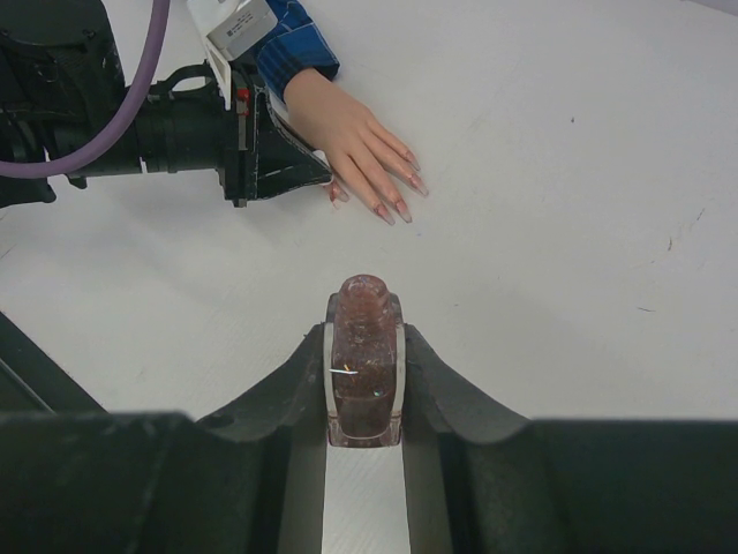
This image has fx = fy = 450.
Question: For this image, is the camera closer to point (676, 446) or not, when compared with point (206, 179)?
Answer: yes

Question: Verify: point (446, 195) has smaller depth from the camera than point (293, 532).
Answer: no

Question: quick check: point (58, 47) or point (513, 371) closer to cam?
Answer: point (58, 47)

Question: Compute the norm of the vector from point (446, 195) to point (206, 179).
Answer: 25.4 cm

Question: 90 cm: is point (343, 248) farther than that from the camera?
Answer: no

